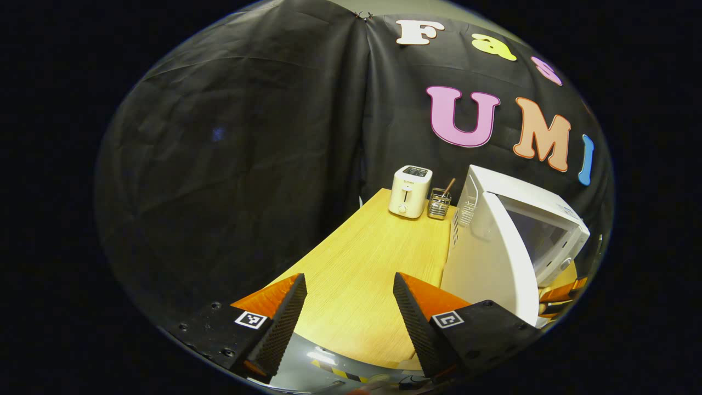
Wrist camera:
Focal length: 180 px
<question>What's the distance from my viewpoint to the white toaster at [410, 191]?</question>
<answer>approximately 56.0cm</answer>
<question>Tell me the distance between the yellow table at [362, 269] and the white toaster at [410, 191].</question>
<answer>approximately 32.8cm</answer>
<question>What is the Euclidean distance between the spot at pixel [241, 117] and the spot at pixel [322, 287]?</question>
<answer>approximately 46.9cm</answer>
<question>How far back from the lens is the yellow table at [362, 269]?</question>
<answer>approximately 38.4cm</answer>
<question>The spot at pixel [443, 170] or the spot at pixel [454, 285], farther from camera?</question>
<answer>the spot at pixel [443, 170]</answer>
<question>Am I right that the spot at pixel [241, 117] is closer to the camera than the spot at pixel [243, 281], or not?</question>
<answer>yep</answer>
